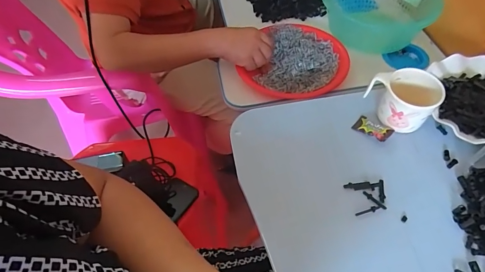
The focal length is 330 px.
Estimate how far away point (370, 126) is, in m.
0.490
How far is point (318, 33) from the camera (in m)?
0.664
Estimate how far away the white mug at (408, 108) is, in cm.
48.8
